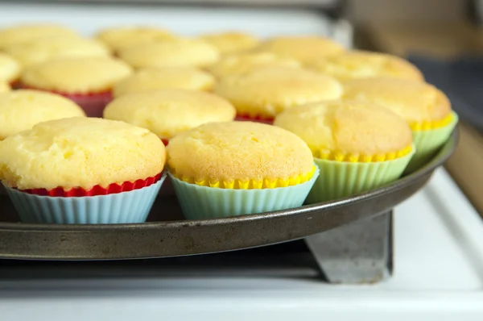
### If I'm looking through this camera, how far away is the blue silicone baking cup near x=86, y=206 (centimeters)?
Roughly 41 cm.

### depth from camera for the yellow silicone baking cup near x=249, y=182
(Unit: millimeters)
Roughly 429 mm.

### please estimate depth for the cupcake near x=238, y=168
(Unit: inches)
Roughly 17 in.

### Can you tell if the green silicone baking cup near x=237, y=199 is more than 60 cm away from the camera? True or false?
False.

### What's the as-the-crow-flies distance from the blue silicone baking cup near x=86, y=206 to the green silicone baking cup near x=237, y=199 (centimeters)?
Roughly 7 cm.

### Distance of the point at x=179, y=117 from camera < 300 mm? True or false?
False.

